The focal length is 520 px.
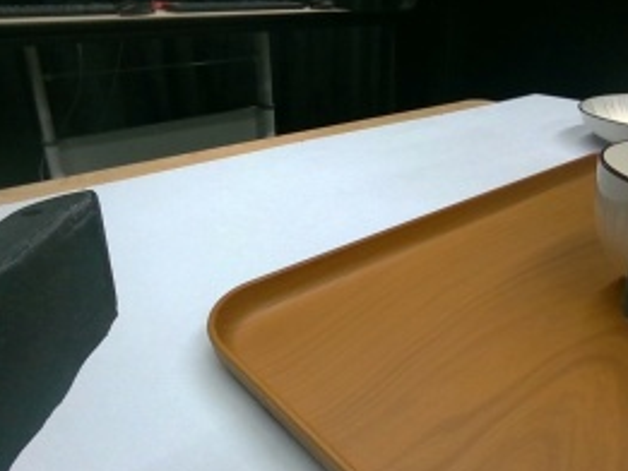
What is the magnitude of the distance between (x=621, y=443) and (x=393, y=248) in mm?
145

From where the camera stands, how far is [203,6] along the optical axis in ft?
4.896

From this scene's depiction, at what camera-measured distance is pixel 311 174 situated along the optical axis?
414mm

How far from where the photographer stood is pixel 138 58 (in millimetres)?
1734

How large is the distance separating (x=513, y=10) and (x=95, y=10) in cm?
103.9

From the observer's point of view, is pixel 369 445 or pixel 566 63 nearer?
pixel 369 445

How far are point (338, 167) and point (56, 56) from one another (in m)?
1.493

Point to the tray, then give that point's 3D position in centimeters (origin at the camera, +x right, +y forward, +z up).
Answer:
(451, 344), at (5.5, 20.8, -4.4)

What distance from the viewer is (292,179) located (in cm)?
40.7

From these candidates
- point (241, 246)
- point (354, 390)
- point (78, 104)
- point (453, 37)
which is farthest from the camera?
point (78, 104)

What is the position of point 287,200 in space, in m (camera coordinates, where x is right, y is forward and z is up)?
(-0.018, 0.364, 0.024)

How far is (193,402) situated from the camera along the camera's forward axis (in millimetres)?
185

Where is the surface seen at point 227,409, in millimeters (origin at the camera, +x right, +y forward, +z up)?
(-30, 181, -60)

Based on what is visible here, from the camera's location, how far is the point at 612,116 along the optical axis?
501mm

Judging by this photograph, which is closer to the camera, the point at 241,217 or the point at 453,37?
the point at 241,217

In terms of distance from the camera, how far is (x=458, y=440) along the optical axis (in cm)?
16.3

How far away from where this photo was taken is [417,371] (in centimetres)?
19.4

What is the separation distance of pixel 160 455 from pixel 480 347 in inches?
4.89
